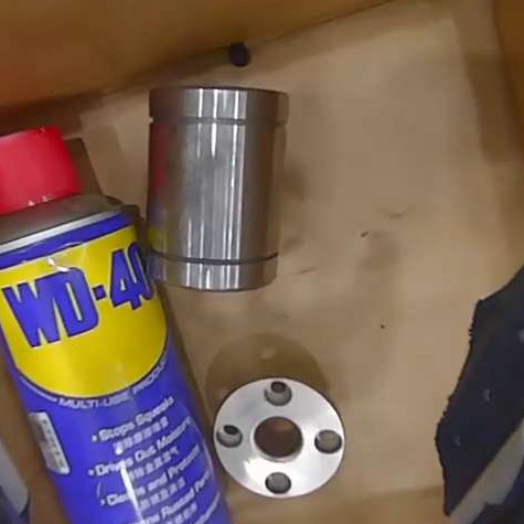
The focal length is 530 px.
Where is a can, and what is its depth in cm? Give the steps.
Pixel: (105, 364)
Endpoints: (17, 395), (175, 344)
Apparent size = √((175 - 17)² + (395 - 344)²) = 166 px
Physical size ≈ 6.0 cm
Depth = focal length · physical size / apparent size = 530 · 6.0 / 166 = 19.2 cm
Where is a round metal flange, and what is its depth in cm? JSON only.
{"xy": [280, 438], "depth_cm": 22.9}
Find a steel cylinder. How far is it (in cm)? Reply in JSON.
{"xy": [211, 189], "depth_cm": 17.7}
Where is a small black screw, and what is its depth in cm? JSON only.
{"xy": [239, 50], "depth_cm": 20.6}
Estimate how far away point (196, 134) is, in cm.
17.4
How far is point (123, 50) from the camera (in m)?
0.17
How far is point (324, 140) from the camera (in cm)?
21.8
